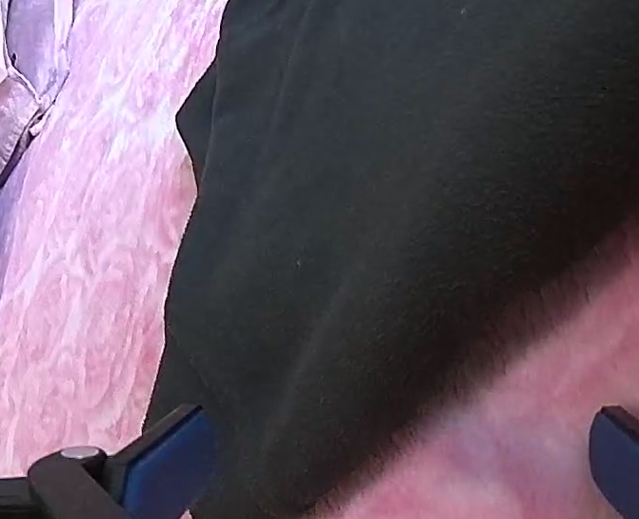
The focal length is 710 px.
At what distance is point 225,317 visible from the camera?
10.16 inches

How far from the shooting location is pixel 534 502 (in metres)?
0.156

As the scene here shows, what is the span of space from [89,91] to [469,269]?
613 mm

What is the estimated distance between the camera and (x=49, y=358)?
0.520m

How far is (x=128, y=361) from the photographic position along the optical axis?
38.4 centimetres

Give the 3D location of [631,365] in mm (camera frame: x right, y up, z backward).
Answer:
(68, -24, -146)

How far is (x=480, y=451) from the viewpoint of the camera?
17.3 centimetres

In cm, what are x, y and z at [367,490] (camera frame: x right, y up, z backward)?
(1.3, -6.8, -20.2)

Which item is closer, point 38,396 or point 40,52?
point 38,396

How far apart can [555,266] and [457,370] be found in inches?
1.59

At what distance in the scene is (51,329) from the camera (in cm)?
53.2

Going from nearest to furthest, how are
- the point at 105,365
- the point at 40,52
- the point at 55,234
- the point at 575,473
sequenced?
1. the point at 575,473
2. the point at 105,365
3. the point at 55,234
4. the point at 40,52

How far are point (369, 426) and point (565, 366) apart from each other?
0.200 ft

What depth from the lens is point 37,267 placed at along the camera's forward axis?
2.100 ft

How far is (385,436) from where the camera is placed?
198mm

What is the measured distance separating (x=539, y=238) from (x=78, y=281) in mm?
411

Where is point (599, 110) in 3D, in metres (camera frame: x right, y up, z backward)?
(0.062, 0.033, -0.148)

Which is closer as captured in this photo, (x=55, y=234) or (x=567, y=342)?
(x=567, y=342)

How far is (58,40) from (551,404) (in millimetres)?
914

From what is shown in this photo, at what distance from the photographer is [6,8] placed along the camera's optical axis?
89.1 centimetres

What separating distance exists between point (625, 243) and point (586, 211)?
0.039 feet

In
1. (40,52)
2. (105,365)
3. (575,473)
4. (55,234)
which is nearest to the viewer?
(575,473)
